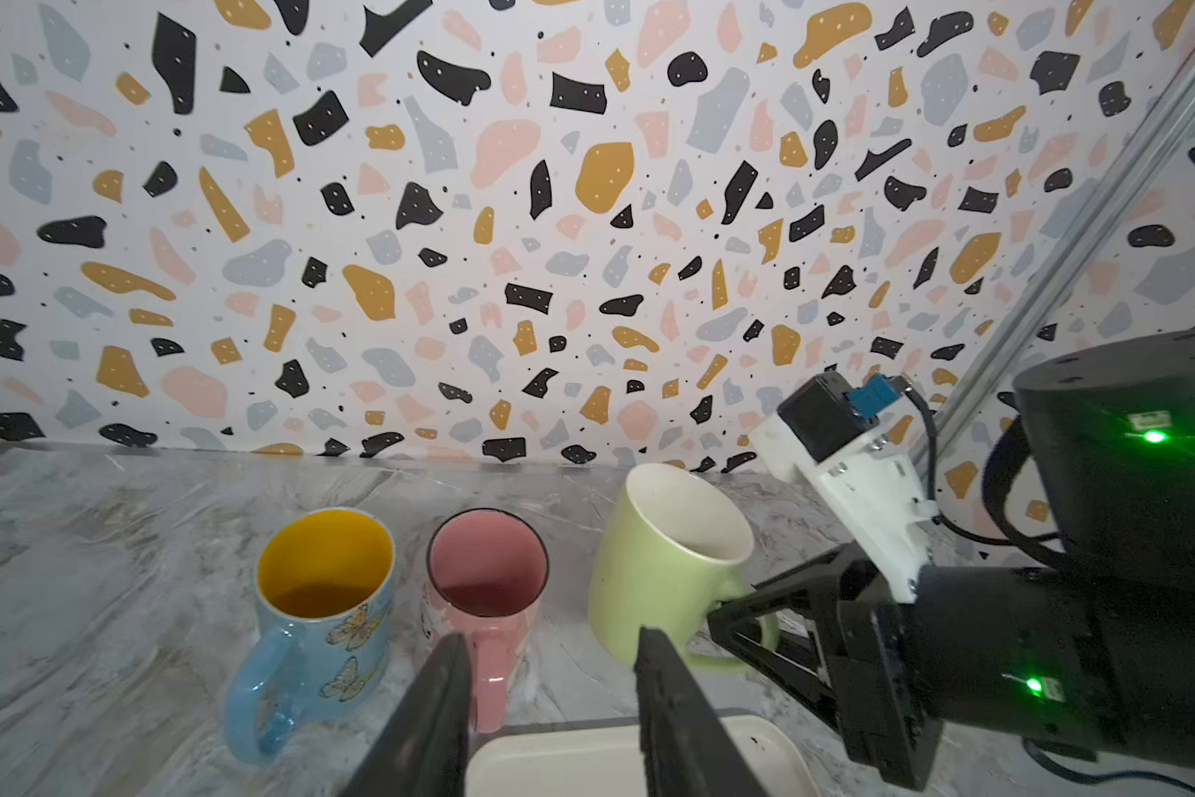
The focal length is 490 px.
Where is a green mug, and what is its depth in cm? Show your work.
Pixel: (662, 548)
Edge pixels: (595, 559), (743, 572)
Span in pixels = √((743 - 595)² + (572 - 559)²) = 149 px
Physical span ≈ 8.8 cm
Distance from the camera = focal length × physical span / span in pixels = 490 × 8.8 / 149 = 28.9 cm
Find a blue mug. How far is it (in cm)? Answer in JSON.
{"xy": [325, 575], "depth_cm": 36.0}
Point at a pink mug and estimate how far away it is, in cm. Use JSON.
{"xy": [488, 557], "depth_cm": 38.7}
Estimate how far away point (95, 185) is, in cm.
39.6
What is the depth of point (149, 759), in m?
0.309
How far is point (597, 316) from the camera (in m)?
0.558
